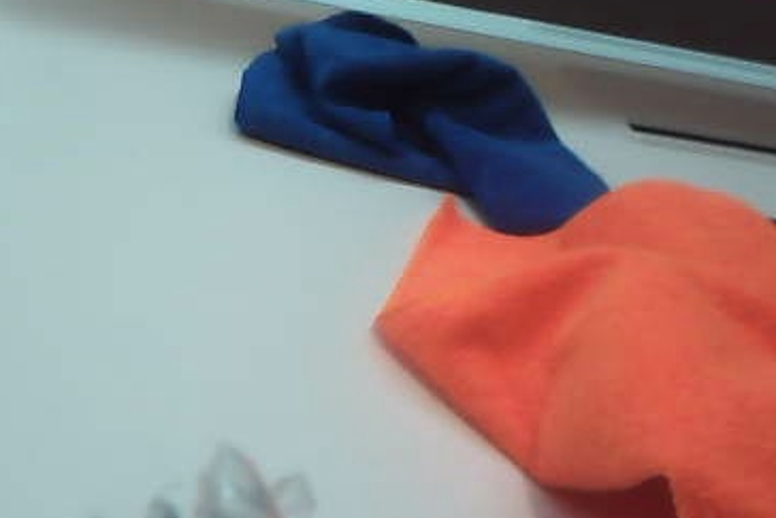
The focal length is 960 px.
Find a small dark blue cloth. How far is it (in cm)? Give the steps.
Location: (348, 90)
Edge pixels: (408, 177), (456, 49)
Size in pixels = √((456 - 408)² + (177 - 49)²) = 137 px
True size ≈ 7.6 cm
Distance from the camera = focal length × true size / size in pixels = 960 × 7.6 / 137 = 53.3 cm
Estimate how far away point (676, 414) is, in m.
0.274
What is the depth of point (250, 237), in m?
0.427
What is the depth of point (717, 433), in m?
0.268
